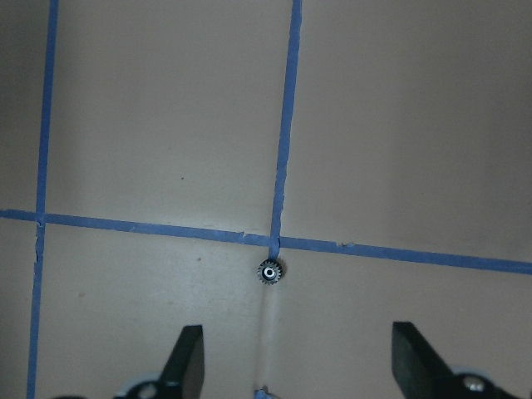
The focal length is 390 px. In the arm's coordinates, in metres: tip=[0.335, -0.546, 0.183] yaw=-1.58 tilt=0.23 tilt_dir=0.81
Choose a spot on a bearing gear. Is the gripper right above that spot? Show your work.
Bearing gear: pixel (270, 270)
Spot straight below the gripper: (317, 272)
Gap right in the image ≈ -0.042 m
Gap up in the image ≈ 0.002 m
Image right, in the arm's axes = (cos(yaw), sin(yaw)) = (cos(-1.58), sin(-1.58)) = (-0.009, -1.000)
Image up, in the arm's axes = (-sin(yaw), cos(yaw)) = (1.000, -0.009)
Move = gap right × image right + gap up × image up = -0.042 × (-0.009, -1.000) + 0.002 × (1.000, -0.009) = (0.002, 0.042) m
Target = tip + move = (0.335, -0.546) + (0.002, 0.042) = (0.337, -0.504) m
Length of the move = √(0.002² + 0.042²) = 0.042 m
Lined up (within 0.02 m)? 0.042 ≥ 0.02, so no
